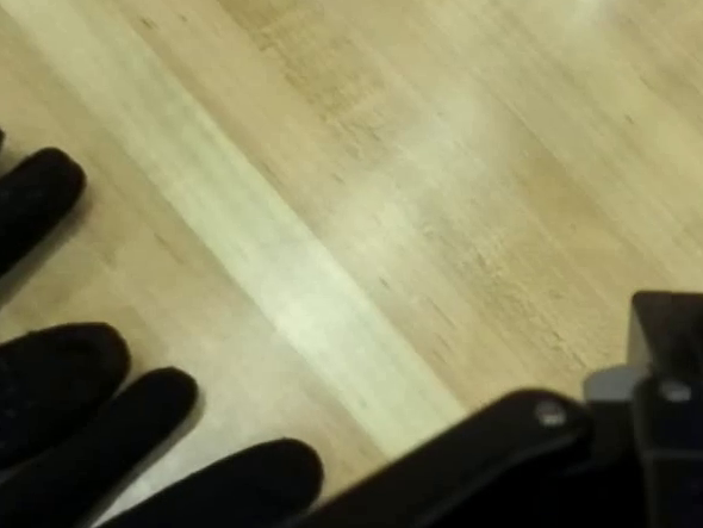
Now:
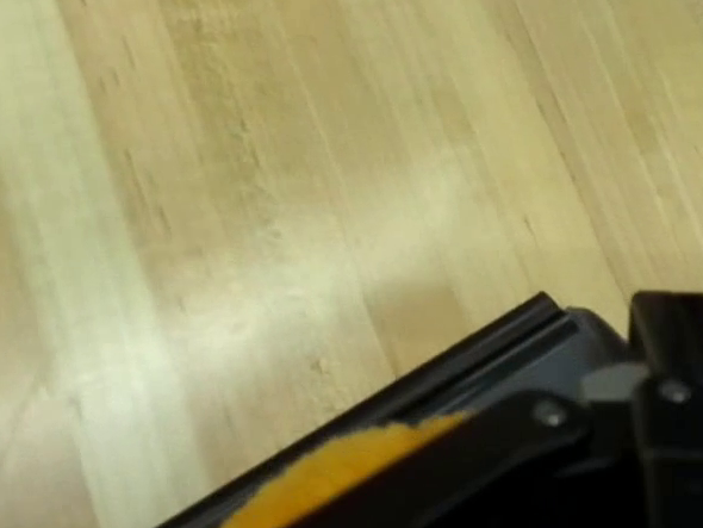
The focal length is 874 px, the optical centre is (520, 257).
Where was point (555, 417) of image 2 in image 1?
on the gripper
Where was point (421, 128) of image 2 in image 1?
[689, 266]
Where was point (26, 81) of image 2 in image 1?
[383, 380]
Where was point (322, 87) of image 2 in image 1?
[598, 268]
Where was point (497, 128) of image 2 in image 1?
out of view
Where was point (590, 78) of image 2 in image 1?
out of view
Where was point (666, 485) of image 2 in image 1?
on the gripper
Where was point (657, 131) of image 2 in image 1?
out of view
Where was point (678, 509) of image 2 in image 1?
on the gripper
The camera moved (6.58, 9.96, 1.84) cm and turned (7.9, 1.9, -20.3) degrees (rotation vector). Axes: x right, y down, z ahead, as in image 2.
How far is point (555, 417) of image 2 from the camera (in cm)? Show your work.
In image 1: it moves with the camera, so can't triangulate
Depth ≈ 11.7 cm
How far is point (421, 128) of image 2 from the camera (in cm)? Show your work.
In image 1: (689, 266)
Lens distortion: small
With the camera's turn undone = (689, 266) rotated by (-7.9, -1.9, 20.3) degrees = (627, 438)
Shift in y = 438 − 128 = 310 px
Pixels from centre = 438 − 257 = 181 px
Depth = (focal length × move down − pixels from centre × move ahead) ÷ shift = (874 × 9.96 − 181 × 1.84) ÷ 310 = (8705.04 − 333.04) ÷ 310 = 8372 ÷ 310 = 27.0 cm
